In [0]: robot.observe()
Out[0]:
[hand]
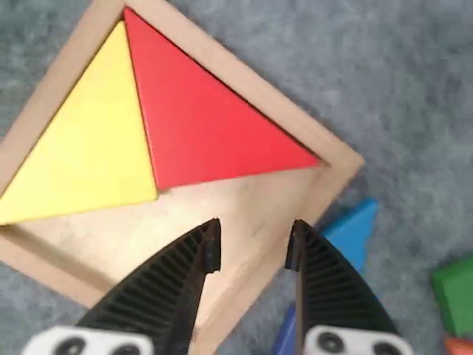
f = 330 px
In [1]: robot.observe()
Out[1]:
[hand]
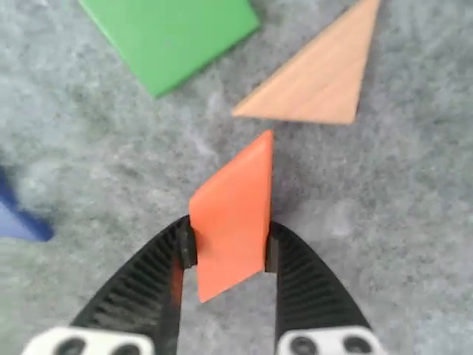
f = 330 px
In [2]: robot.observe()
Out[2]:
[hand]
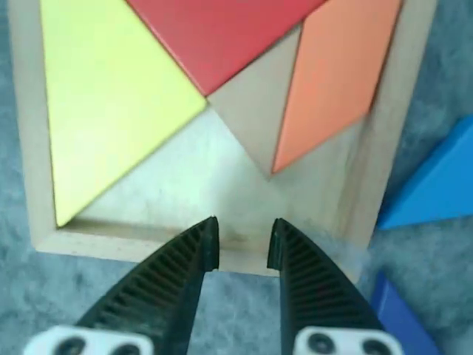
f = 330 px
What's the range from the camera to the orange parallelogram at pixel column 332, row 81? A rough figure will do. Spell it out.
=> one hundred eleven millimetres
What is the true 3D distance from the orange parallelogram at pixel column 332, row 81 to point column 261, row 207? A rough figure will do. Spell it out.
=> fifty-two millimetres
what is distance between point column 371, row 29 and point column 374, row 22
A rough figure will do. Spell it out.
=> two millimetres
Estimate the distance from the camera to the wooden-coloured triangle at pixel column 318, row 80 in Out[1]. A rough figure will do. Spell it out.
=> one hundred one millimetres
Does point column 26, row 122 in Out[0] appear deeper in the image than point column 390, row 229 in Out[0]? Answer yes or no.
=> no
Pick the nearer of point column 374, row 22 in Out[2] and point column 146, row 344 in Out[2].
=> point column 146, row 344 in Out[2]
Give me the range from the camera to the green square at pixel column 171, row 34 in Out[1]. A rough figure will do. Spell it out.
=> ninety-six millimetres
